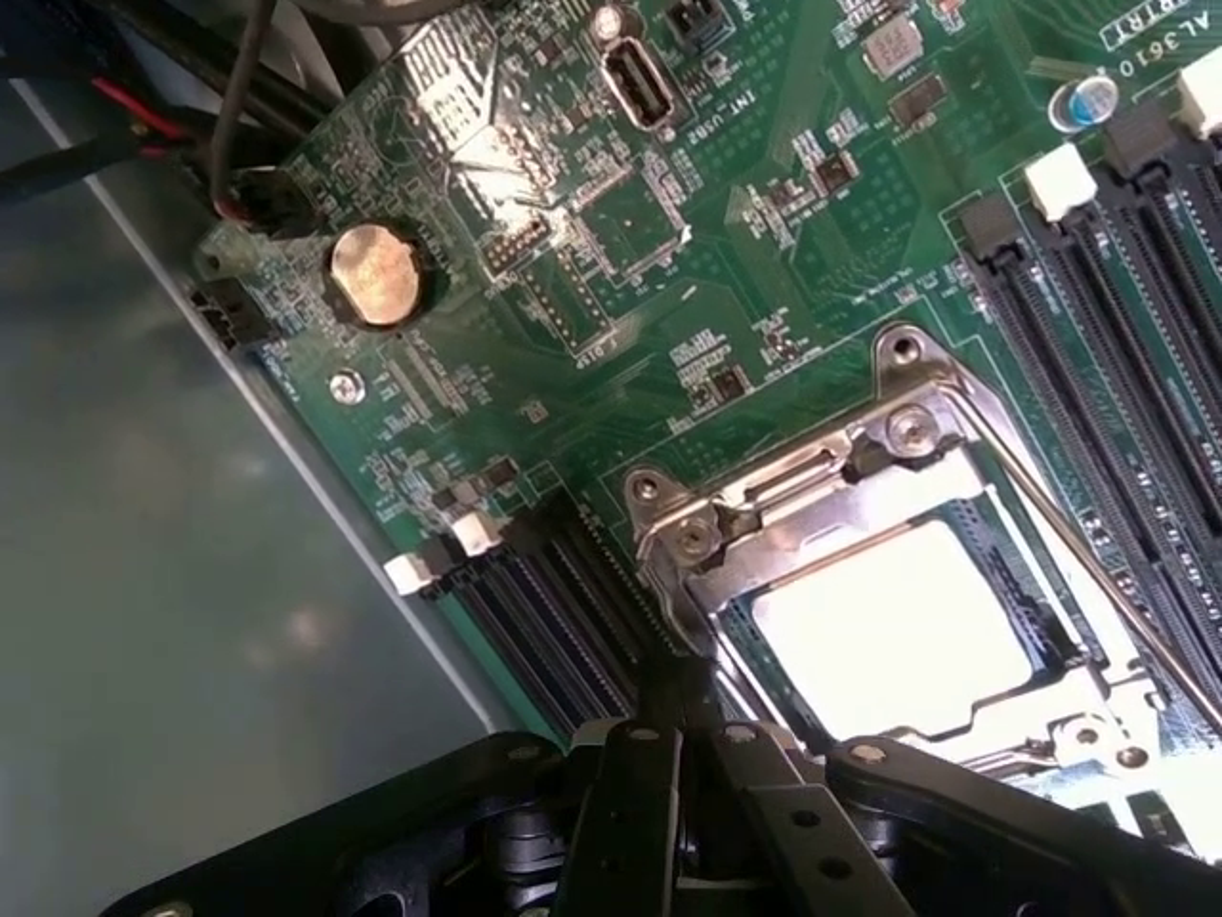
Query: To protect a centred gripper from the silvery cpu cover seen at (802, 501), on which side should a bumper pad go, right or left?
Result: Right.
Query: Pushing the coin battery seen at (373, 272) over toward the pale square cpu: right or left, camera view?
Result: Right.
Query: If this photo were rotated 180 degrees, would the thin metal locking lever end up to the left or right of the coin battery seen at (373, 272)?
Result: Left.
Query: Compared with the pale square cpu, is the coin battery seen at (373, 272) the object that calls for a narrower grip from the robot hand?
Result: Yes.
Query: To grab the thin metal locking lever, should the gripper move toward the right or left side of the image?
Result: Right.
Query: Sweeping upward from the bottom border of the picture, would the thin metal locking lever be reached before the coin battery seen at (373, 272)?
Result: Yes.
